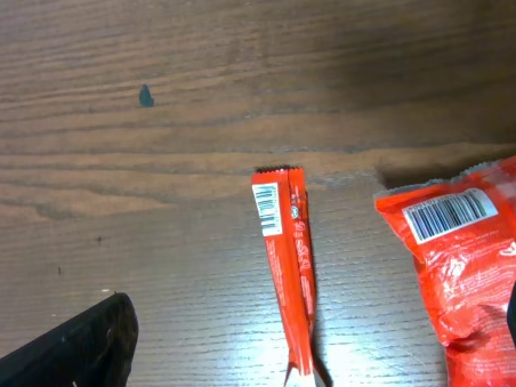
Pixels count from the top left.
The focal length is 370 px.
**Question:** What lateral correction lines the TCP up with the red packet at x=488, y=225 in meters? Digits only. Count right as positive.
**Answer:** 0.089

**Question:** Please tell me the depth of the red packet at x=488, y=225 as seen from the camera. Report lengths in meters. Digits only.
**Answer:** 0.189

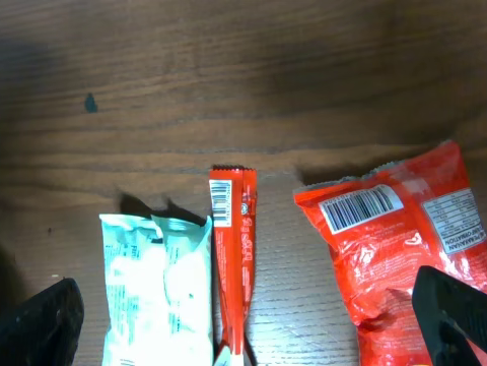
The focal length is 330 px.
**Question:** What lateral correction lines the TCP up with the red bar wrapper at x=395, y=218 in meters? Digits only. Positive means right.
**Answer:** 0.089

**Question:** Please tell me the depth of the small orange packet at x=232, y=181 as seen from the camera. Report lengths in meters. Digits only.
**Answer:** 0.230

